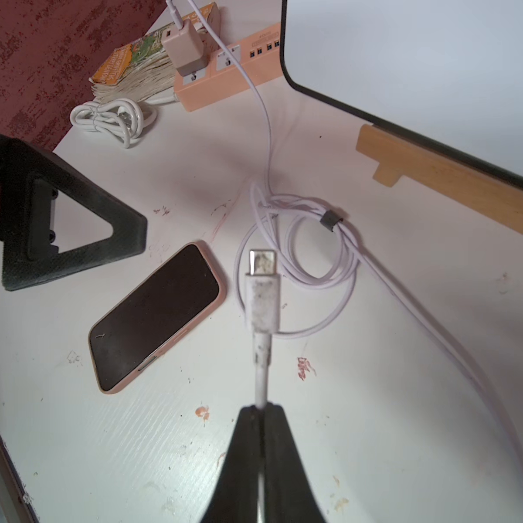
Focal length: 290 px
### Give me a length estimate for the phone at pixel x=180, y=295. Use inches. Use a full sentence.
The longest visible dimension of the phone at pixel x=180, y=295 is 6.0 inches.

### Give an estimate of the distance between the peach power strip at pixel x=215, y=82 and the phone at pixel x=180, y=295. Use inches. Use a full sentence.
The distance from the peach power strip at pixel x=215, y=82 to the phone at pixel x=180, y=295 is 10.3 inches.

